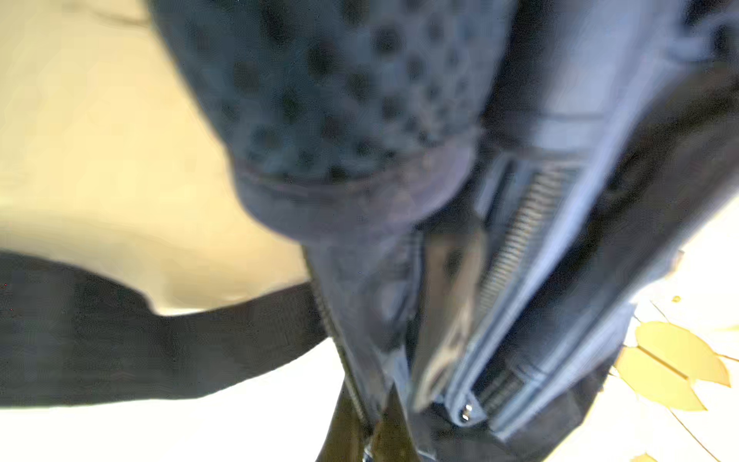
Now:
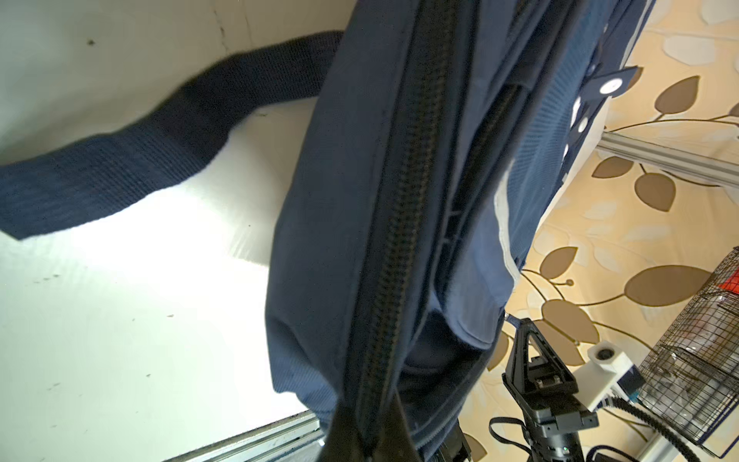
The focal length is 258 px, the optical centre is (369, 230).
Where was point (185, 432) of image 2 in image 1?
out of view
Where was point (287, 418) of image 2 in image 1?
out of view
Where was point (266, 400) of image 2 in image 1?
out of view
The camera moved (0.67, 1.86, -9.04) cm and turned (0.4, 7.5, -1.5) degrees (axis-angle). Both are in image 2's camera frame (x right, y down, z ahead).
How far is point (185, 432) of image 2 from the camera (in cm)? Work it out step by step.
In image 1: out of view, so can't triangulate
Depth ~ 20.9 cm
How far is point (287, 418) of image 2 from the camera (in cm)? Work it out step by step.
In image 1: out of view, so can't triangulate
Depth ~ 30.8 cm
